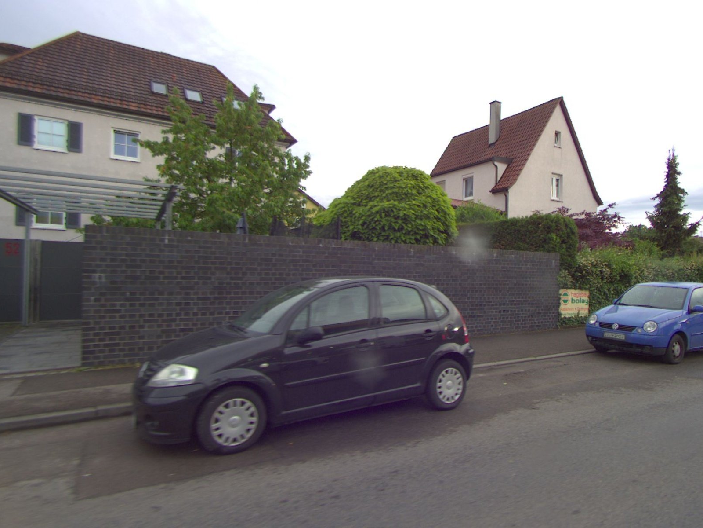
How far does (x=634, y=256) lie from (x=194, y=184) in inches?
543

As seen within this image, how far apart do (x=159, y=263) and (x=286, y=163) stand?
31.8 feet

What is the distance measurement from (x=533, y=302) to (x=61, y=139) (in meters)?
18.0

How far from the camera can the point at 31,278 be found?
10810mm

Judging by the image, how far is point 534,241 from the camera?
11.5 m

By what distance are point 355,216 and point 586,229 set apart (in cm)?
955

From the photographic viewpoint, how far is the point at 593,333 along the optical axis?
8.32 m

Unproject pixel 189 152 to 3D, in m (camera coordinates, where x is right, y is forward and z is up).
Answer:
(-5.32, 14.74, 3.54)

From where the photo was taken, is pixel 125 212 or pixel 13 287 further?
pixel 125 212

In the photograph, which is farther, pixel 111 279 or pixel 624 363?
pixel 624 363

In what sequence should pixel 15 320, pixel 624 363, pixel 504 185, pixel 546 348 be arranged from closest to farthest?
pixel 624 363 < pixel 546 348 < pixel 15 320 < pixel 504 185

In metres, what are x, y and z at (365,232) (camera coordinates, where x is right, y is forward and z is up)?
(0.34, 10.25, 0.71)

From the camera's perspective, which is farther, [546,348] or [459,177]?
[459,177]

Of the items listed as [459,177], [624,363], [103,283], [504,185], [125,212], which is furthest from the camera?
[459,177]

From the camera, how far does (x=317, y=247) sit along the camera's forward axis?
8.07m

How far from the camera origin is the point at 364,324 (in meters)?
4.59

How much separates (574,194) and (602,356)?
18.9 m

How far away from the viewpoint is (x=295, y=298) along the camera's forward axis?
430 centimetres

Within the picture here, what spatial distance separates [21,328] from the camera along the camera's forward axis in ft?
29.8

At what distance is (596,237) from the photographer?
48.2 ft

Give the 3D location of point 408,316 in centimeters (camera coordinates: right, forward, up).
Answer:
(66, 488, -57)

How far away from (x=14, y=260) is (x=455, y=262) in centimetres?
1025

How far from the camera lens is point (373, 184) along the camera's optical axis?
1064 centimetres
